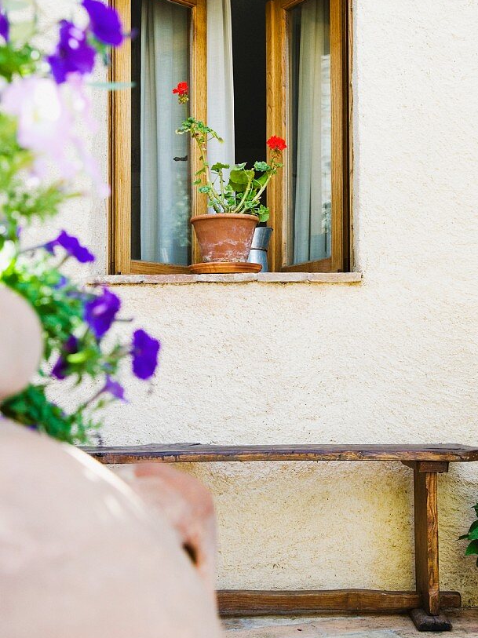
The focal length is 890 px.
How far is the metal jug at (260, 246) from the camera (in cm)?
435.2
